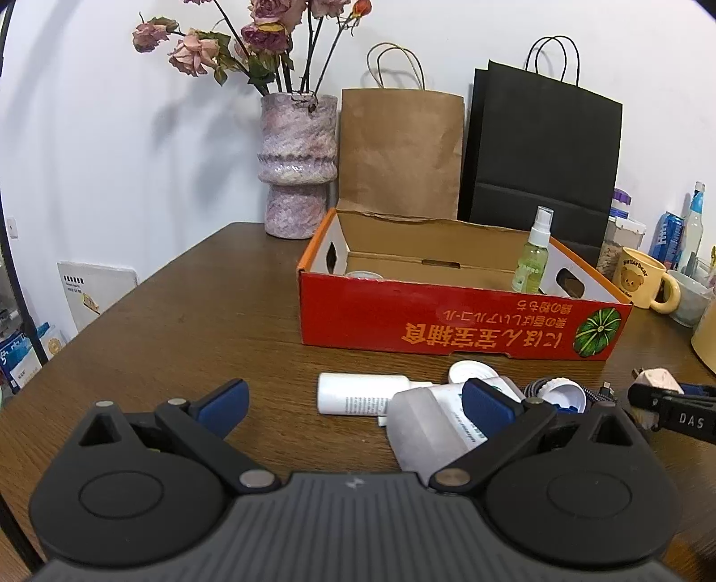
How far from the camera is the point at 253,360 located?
266mm

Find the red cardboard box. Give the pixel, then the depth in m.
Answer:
(448, 323), 0.268 m

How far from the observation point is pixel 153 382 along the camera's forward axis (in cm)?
22.7

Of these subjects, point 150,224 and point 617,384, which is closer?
point 617,384

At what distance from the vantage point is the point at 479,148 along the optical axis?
17.20 inches

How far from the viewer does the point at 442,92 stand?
49.5 centimetres

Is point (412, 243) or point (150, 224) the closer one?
point (412, 243)

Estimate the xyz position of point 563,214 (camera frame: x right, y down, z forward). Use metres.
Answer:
(0.334, -0.136, 0.452)

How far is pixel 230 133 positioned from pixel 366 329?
0.535 m

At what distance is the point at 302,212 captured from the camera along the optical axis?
52.5cm

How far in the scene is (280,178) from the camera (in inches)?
18.91

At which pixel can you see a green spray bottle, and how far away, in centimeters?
[533,255], 31.5 centimeters

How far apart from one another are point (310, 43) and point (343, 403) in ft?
1.494

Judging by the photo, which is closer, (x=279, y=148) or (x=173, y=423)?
(x=173, y=423)

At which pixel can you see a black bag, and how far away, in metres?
[542,152], 0.420 metres

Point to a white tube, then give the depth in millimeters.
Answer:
[358,394], 207 millimeters

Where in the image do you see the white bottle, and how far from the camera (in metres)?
[430, 421], 0.165 metres

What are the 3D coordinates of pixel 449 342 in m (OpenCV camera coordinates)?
(0.080, 0.037, 0.278)

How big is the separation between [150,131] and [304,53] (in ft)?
1.290

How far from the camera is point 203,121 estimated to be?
569 millimetres

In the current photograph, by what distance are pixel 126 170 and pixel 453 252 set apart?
0.765 metres

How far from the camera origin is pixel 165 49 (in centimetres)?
48.9

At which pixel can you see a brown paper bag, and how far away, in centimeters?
(401, 152), 49.8 centimeters
